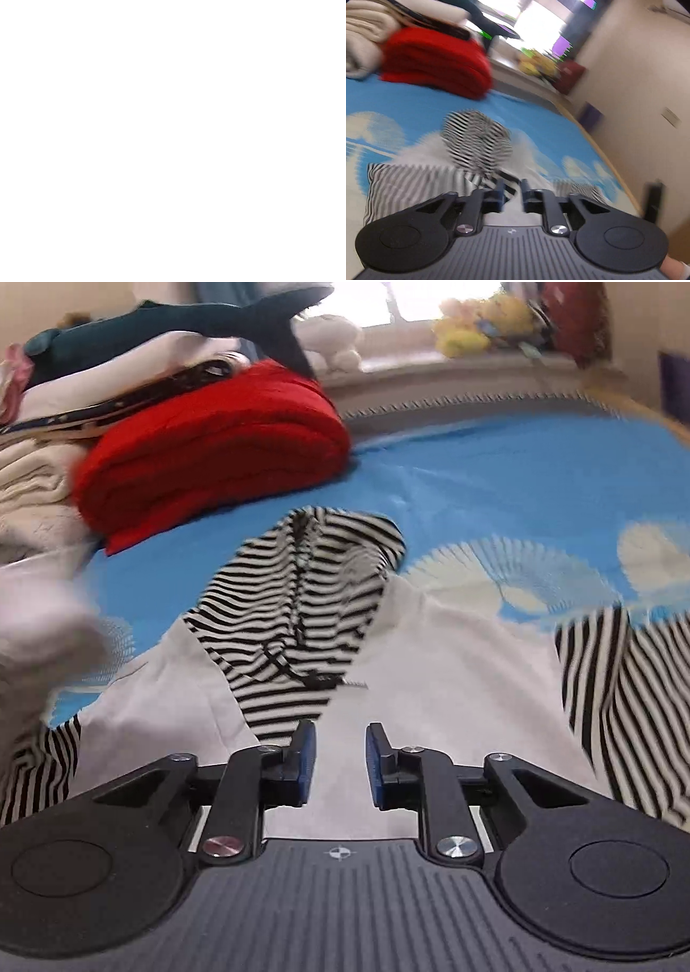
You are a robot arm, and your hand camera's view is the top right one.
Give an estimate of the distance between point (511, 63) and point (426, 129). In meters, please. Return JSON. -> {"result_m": 1.116}
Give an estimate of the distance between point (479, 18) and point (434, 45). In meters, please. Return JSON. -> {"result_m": 0.345}
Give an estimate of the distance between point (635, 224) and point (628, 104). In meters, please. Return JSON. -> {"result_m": 1.556}
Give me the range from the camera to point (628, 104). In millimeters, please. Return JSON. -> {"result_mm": 1168}
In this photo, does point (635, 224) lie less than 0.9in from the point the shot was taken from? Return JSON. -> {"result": false}
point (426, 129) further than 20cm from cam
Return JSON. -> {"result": true}
